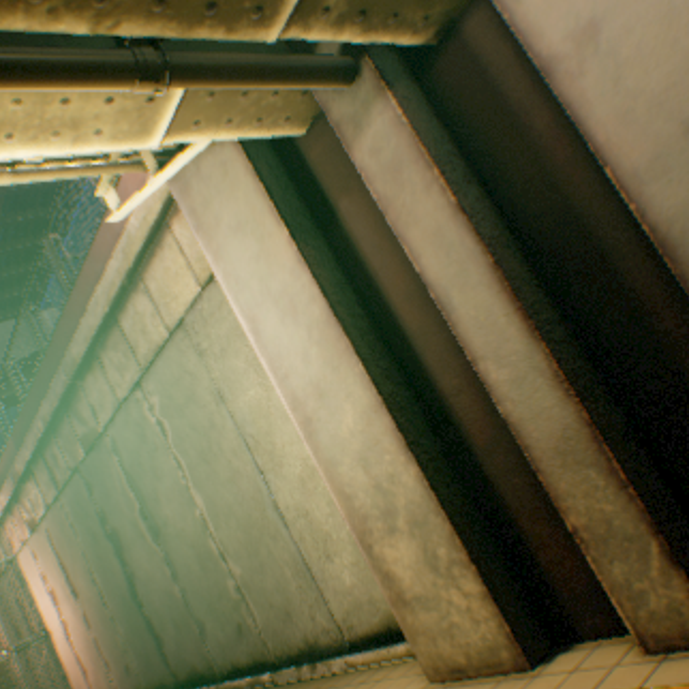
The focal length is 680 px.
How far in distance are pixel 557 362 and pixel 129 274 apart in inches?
269

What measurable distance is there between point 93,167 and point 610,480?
5.06m

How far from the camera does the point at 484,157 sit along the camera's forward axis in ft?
15.7

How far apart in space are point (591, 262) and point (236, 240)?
3256 millimetres

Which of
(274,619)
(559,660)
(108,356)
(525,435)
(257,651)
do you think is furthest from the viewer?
(108,356)

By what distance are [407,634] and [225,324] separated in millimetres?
4187

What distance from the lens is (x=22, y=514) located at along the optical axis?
17.2 metres

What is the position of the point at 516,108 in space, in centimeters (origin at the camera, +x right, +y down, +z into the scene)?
(108, -149, 453)

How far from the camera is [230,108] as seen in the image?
506 centimetres

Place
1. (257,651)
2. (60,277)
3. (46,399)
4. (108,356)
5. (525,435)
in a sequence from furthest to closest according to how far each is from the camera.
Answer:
(46,399)
(60,277)
(108,356)
(257,651)
(525,435)

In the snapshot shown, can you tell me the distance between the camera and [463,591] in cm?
535

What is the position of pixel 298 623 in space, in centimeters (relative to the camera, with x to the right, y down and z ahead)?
(-62, 371, 881)

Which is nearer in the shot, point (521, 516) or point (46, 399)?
point (521, 516)

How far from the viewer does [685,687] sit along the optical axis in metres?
3.66

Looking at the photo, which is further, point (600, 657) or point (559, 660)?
point (559, 660)

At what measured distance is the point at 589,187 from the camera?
4313mm

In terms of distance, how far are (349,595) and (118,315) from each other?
545cm

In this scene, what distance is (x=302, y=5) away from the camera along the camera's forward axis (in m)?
3.79

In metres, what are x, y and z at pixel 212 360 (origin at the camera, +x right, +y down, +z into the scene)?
(-1.71, 0.22, 8.74)

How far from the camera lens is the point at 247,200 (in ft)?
20.1

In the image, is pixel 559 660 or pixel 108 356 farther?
pixel 108 356

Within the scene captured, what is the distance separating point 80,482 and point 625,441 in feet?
39.0

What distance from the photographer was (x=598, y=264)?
172 inches
